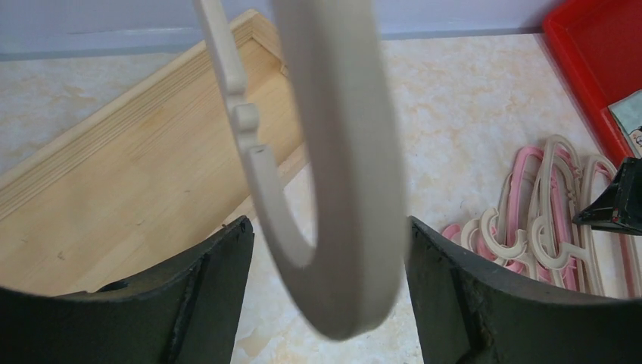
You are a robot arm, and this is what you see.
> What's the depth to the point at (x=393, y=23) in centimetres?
63.3
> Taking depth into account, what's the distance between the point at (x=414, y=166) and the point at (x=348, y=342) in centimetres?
28.7
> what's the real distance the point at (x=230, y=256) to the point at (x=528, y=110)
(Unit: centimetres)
69.4
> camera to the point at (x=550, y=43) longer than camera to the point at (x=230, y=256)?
Yes
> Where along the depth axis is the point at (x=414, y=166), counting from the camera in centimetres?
54.1
